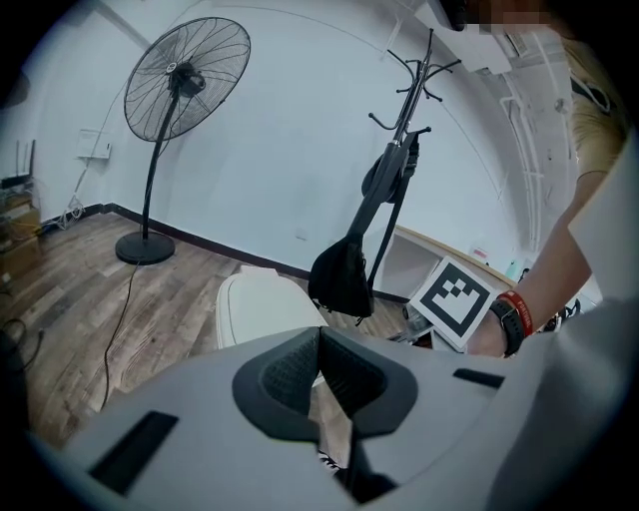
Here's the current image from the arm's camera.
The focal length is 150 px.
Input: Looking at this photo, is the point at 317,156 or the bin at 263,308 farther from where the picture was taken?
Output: the point at 317,156
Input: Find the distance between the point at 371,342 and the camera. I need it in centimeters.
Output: about 8.2 cm
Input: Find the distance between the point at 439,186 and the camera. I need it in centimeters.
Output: about 125.2 cm
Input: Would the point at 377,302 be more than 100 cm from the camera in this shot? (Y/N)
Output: Y
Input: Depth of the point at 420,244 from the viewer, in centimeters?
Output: about 96.3 cm
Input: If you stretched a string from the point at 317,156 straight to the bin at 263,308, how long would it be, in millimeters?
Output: about 1059 mm
